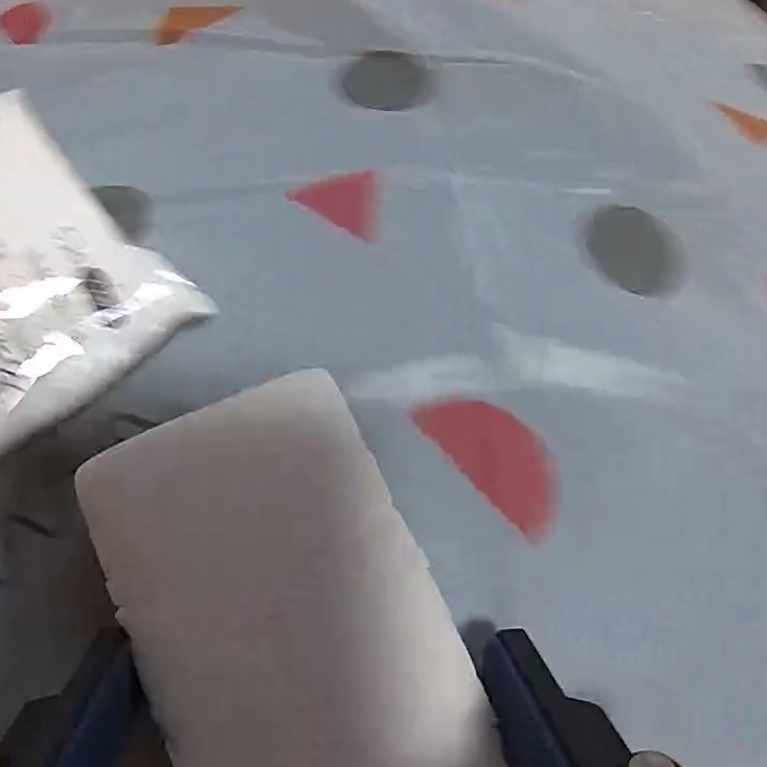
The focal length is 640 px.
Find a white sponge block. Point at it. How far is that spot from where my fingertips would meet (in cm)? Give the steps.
Where the fingertips would meet: at (316, 641), depth ≈ 12.9 cm
White sponge block: at (299, 652), depth ≈ 10.3 cm
Ahead = object depth - fingertip depth = 10.3 - 12.9 = -2.6 cm
Right of the fingertips ≈ -0.3 cm
Down from the fingertips ≈ -0.5 cm
Distance = sqrt(ahead^2 + right^2 + down^2) = sqrt((-2.6)^2 + (-0.3)^2 + (-0.5)^2) = 2.7 cm
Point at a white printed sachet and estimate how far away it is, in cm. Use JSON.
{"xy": [8, 302], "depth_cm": 13.6}
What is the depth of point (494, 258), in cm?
16.0
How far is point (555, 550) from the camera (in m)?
0.133
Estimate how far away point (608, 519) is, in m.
0.135
